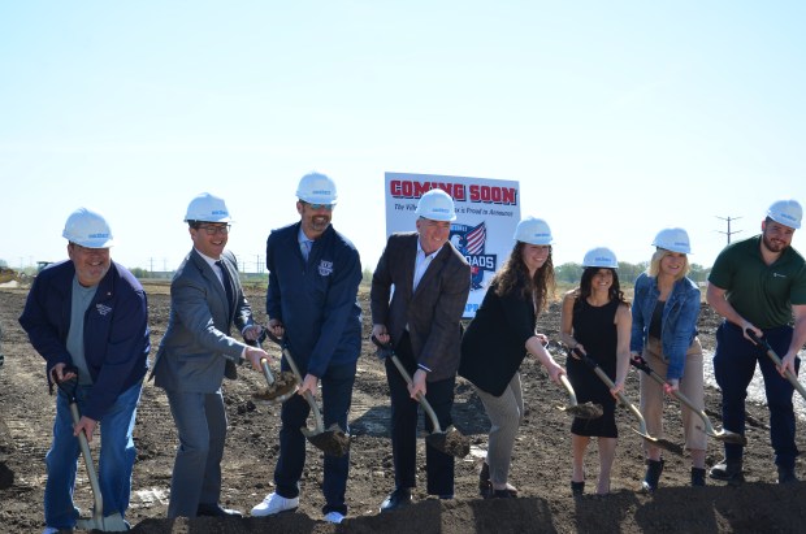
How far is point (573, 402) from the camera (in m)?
5.65
